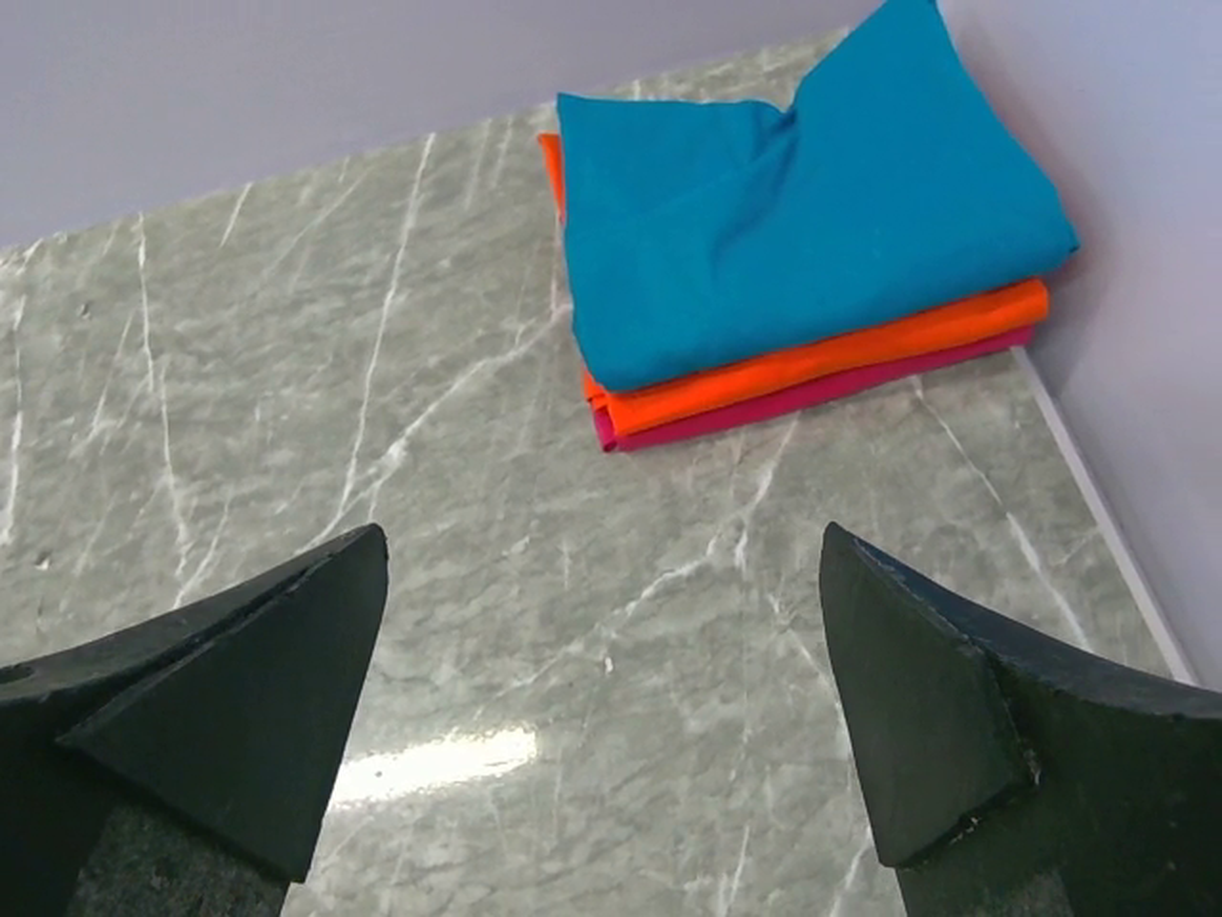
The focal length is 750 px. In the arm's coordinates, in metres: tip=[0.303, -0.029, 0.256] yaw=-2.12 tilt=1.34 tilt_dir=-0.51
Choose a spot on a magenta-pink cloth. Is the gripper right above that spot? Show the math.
Magenta-pink cloth: pixel (846, 383)
Where the gripper would land: (703, 713)
Gap right in the picture ≈ 0.088 m
Gap up in the picture ≈ 0.171 m
Picture right, in the arm's axes = (cos(yaw), sin(yaw)) = (cos(-2.12), sin(-2.12)) = (-0.522, -0.853)
Picture up, in the arm's axes = (-sin(yaw), cos(yaw)) = (0.853, -0.522)
Move = gap right · picture right + gap up · picture up = 0.088 · (-0.522, -0.853) + 0.171 · (0.853, -0.522) = (0.100, -0.164) m
New position = tip + move = (0.303, -0.029) + (0.100, -0.164) = (0.403, -0.193) m
Distance to move = √(0.100² + (-0.164)²) = 0.192 m
Lined up (within 0.02 m)? 0.192 ≥ 0.02, so no
